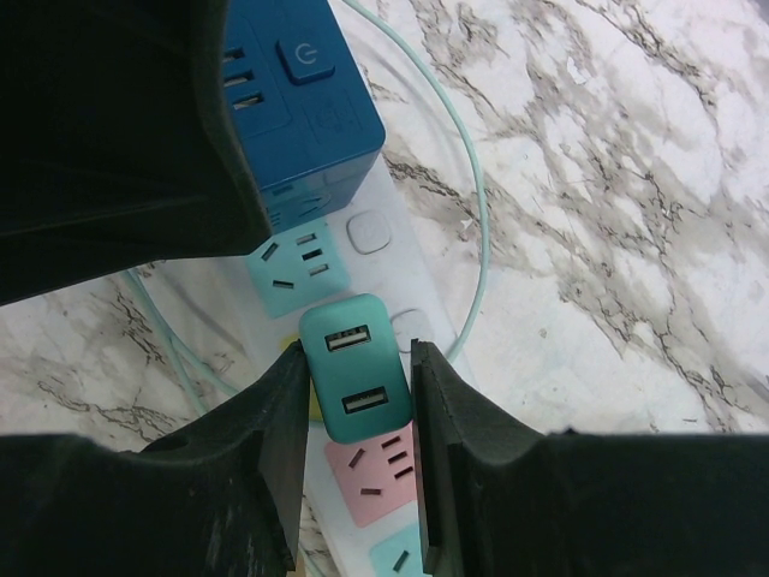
Query: If this image loads line by line from the top down, which of the pink outlet @ 373,469 or the teal plug @ 349,337 appears on screen first? Answer in JSON.
Result: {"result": "the teal plug"}
Query: Pushing a blind up over this picture from the bottom, which disappears first: the pink outlet @ 373,469 or the teal plug @ 349,337? Answer in JSON.
Result: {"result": "the pink outlet"}
